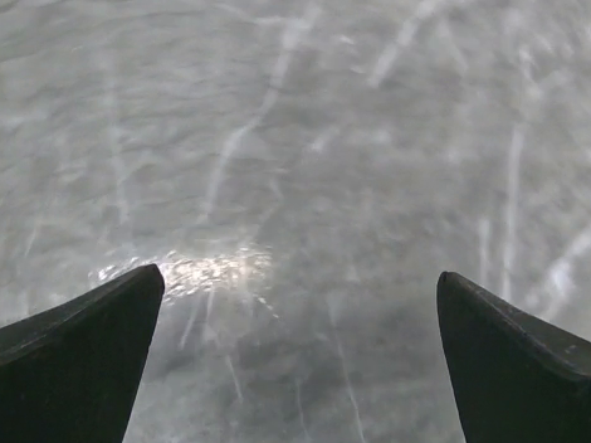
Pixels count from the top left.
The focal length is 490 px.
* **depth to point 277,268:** 220 millimetres
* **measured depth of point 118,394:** 121 millimetres
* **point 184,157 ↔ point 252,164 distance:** 31 millimetres
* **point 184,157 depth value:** 226 millimetres
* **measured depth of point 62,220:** 216 millimetres
